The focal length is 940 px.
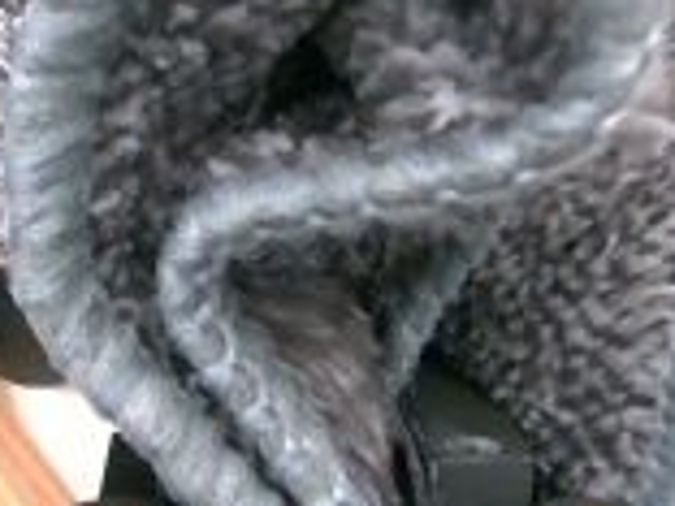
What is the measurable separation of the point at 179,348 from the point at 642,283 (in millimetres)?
39

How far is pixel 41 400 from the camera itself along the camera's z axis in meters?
0.221

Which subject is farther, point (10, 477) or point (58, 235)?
point (10, 477)

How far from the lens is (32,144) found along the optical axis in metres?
0.063

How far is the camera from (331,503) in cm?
7.3

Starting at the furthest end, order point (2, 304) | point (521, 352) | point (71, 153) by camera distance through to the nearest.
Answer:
point (2, 304) > point (521, 352) > point (71, 153)

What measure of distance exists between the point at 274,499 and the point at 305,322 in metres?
0.015

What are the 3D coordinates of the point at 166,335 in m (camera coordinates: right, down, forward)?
(-0.013, 0.006, 0.072)

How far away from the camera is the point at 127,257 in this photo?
2.78 inches

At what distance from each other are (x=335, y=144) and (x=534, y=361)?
0.029m

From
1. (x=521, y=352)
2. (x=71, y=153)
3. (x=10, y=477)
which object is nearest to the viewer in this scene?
(x=71, y=153)

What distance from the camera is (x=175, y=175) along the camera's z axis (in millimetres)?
71

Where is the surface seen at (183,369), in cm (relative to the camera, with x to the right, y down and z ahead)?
(-1.2, 0.9, 7.3)

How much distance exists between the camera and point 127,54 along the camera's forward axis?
64 mm

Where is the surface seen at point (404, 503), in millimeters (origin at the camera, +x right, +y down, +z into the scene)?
(6, 22, 81)

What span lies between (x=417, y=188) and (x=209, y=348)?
0.064 feet

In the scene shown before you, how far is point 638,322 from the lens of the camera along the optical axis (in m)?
0.082

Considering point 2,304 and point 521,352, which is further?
point 2,304

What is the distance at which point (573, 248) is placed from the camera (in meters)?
0.082

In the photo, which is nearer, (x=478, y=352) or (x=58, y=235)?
(x=58, y=235)

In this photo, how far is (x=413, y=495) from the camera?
0.081 m

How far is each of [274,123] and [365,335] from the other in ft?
0.068
